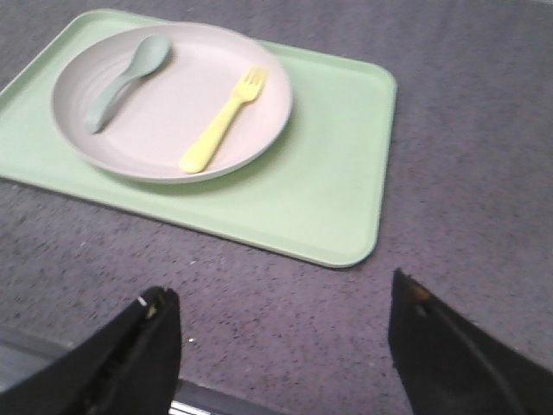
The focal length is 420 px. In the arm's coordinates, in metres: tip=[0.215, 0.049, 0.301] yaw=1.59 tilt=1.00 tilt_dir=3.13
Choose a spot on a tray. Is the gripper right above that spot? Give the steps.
Tray: pixel (337, 173)
Where the gripper would land: below the image
Error right in the image ≈ 0.063 m
Error up in the image ≈ 0.209 m
Image right, in the arm's axes = (cos(yaw), sin(yaw)) = (cos(1.59), sin(1.59)) = (-0.019, 1.000)
Image up, in the arm's axes = (-sin(yaw), cos(yaw)) = (-1.000, -0.019)
Move = error right * image right + error up * image up = 0.063 * (-0.019, 1.000) + 0.209 * (-1.000, -0.019) = (-0.210, 0.059) m
New position = tip + move = (0.215, 0.049) + (-0.210, 0.059) = (0.005, 0.108) m
Length of the move = sqrt((-0.210)^2 + 0.059^2) = 0.218 m
Lined up (within 0.02 m)? 0.218 >= 0.02, so no
